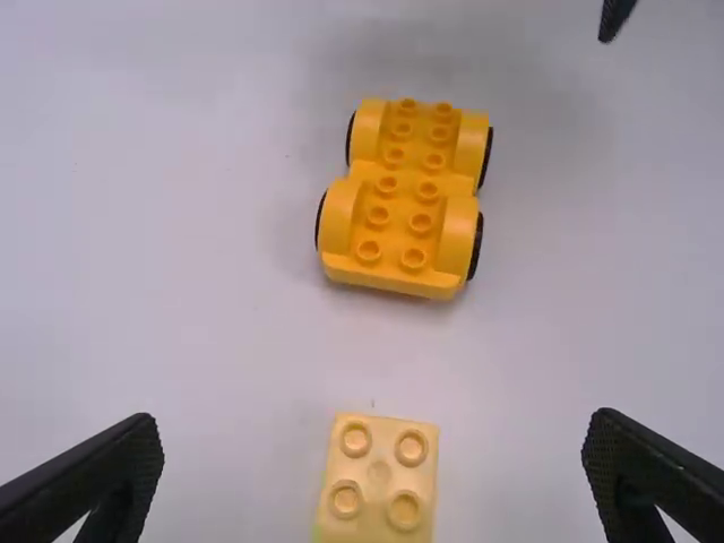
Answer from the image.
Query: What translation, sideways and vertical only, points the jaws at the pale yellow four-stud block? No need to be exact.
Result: right 0 centimetres, down 3 centimetres
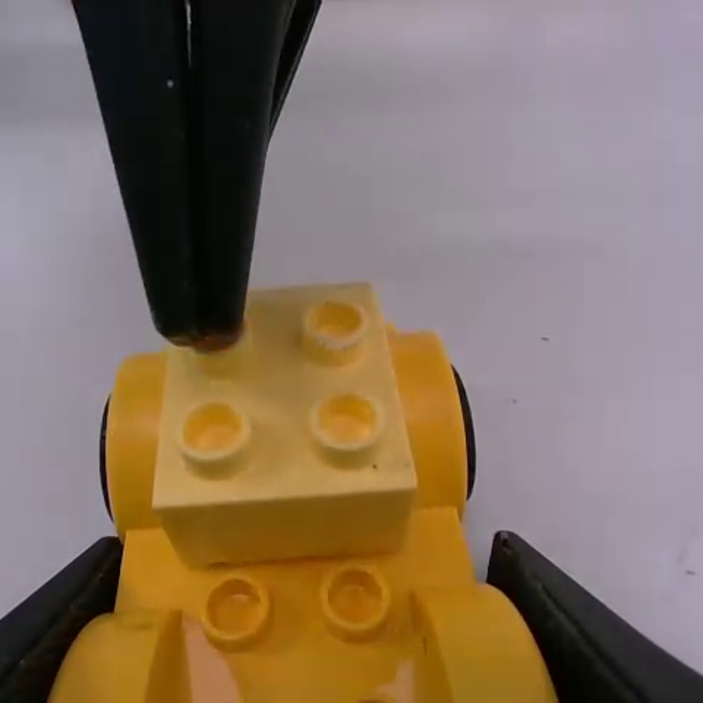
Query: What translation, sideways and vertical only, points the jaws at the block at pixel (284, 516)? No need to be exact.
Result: left 0 centimetres, up 2 centimetres
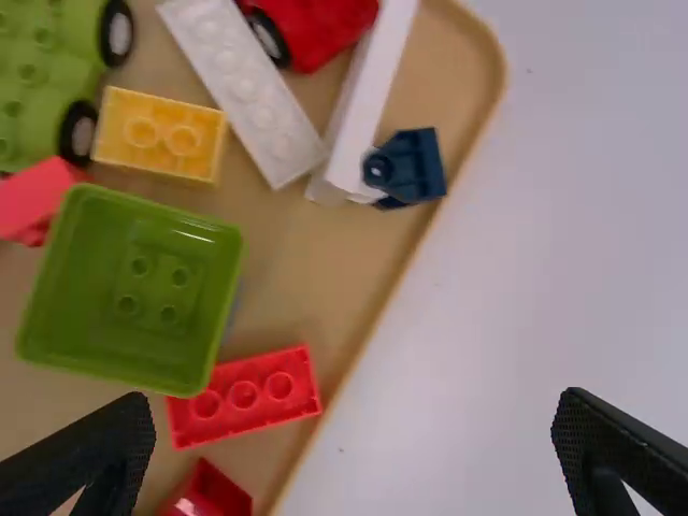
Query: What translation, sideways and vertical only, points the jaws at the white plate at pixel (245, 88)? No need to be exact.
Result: left 5 centimetres, up 6 centimetres
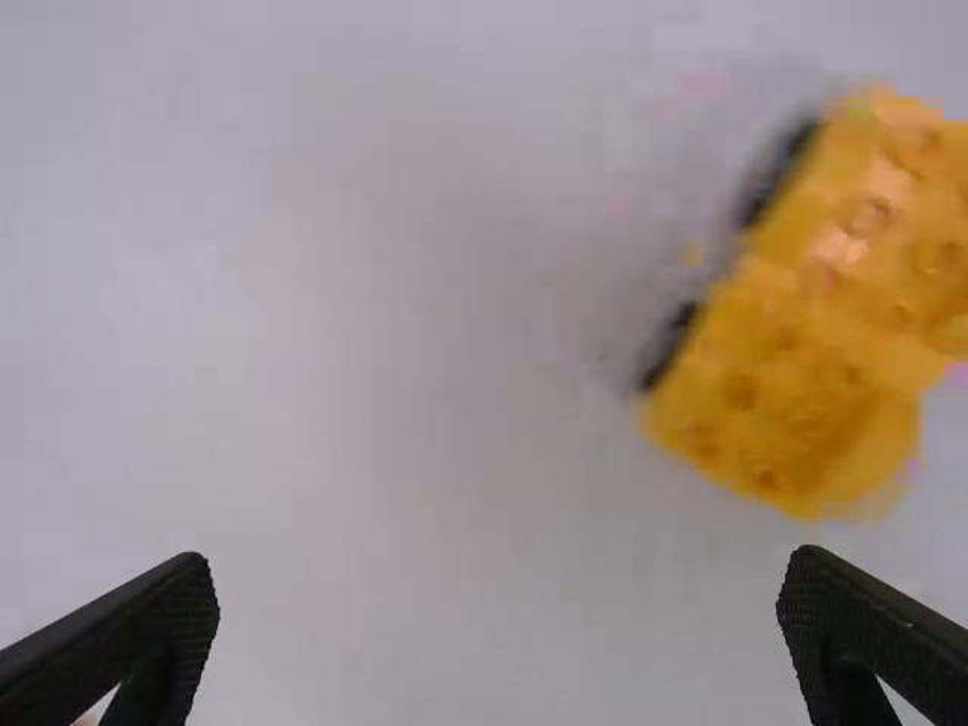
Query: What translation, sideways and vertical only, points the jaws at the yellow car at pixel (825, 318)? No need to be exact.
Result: right 7 centimetres, up 2 centimetres
